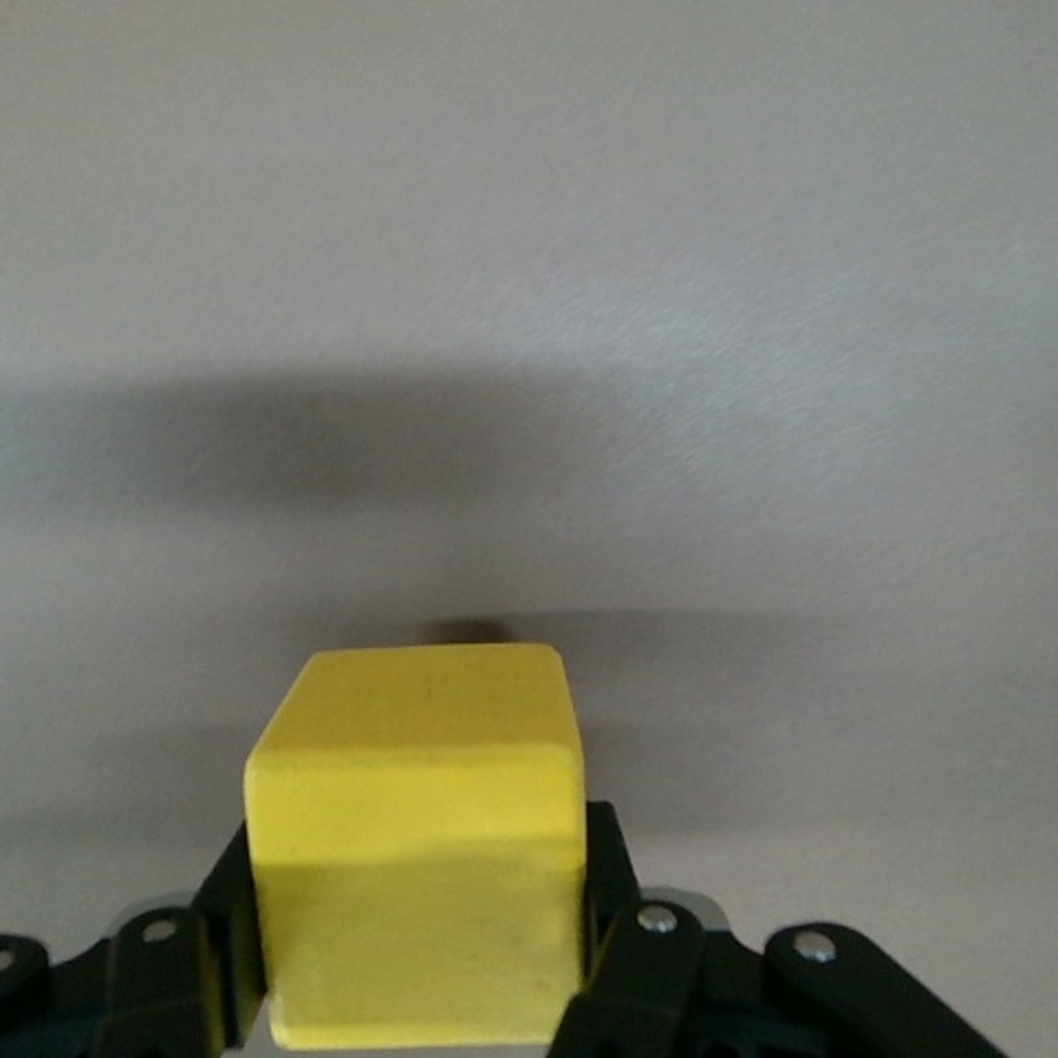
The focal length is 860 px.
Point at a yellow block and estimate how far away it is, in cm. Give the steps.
Pixel: (417, 783)
Edges: (251, 852), (582, 841)
Apparent size = sqrt((582 - 251)^2 + (852 - 841)^2) = 331 px
True size: about 4.8 cm
Depth = focal length * true size / apparent size = 860 * 4.8 / 331 = 12.5 cm
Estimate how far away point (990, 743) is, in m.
0.191
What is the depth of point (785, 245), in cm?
17.8
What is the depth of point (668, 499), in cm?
18.5
